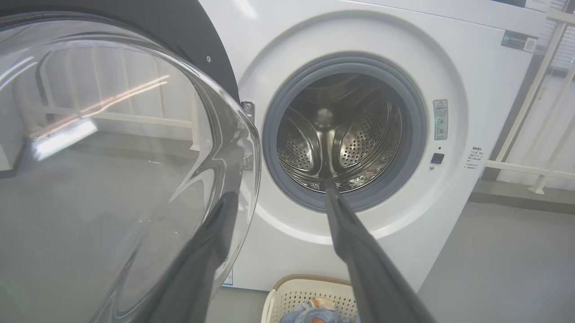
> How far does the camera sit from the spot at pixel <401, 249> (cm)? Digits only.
51.8
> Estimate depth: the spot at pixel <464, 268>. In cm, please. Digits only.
76.5
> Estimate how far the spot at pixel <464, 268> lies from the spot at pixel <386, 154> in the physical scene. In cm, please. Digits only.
65.9
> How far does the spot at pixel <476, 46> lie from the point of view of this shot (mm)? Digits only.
348
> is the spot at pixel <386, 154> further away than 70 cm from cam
No.
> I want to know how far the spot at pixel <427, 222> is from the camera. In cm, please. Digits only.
48.5
